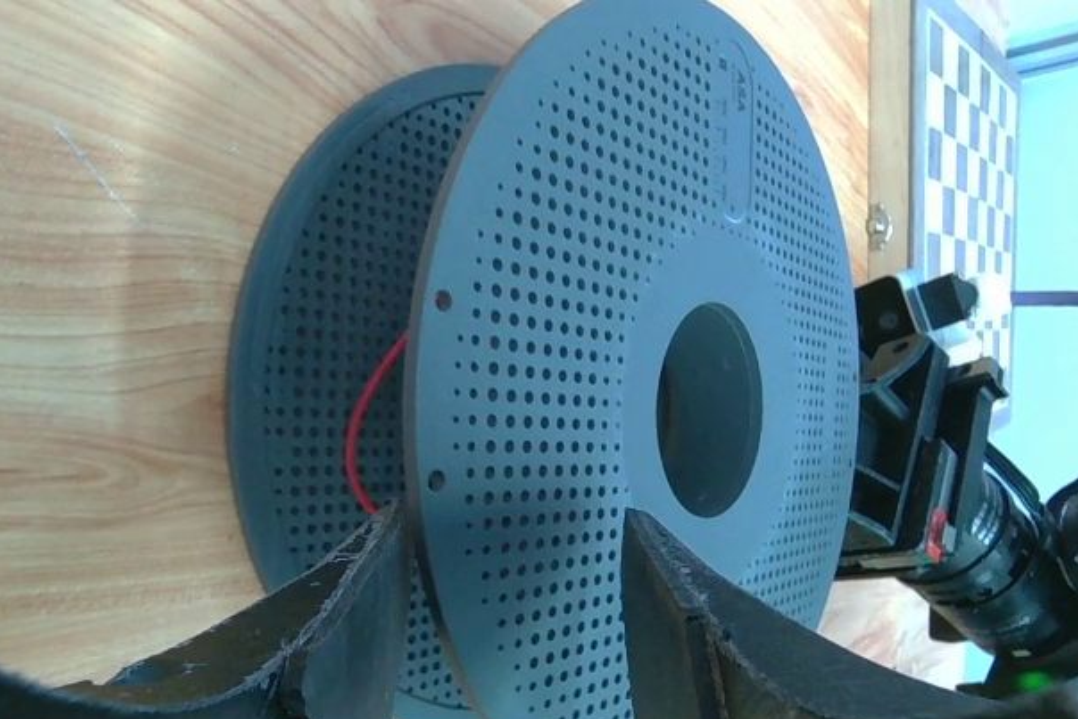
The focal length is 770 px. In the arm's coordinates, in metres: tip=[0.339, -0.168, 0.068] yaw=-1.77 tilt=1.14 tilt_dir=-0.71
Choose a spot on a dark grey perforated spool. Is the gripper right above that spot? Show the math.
Dark grey perforated spool: pixel (634, 245)
Where the gripper would land: (516, 525)
Offset right in the image ≈ 0.033 m
Offset up in the image ≈ 0.061 m
Image right, in the arm's axes = (cos(yaw), sin(yaw)) = (cos(-1.77), sin(-1.77)) = (-0.198, -0.980)
Image up, in the arm's axes = (-sin(yaw), cos(yaw)) = (0.980, -0.198)
Move = offset right · image right + offset up · image up = 0.033 · (-0.198, -0.980) + 0.061 · (0.980, -0.198) = (0.053, -0.044) m
New position = tip + move = (0.339, -0.168) + (0.053, -0.044) = (0.392, -0.212) m
Length of the move = √(0.053² + (-0.044)²) = 0.069 m
Lined up (within 0.02 m)? 0.069 ≥ 0.02, so no
